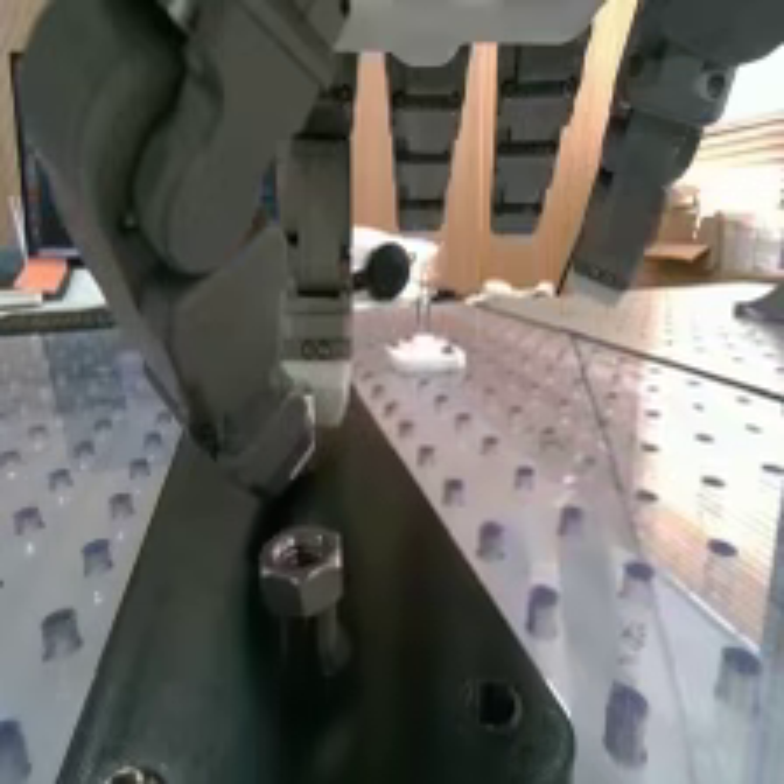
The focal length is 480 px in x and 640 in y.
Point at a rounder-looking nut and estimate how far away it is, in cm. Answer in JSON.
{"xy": [299, 568], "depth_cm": 7.5}
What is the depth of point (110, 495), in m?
0.151
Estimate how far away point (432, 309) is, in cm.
47.3
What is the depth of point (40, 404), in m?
0.236
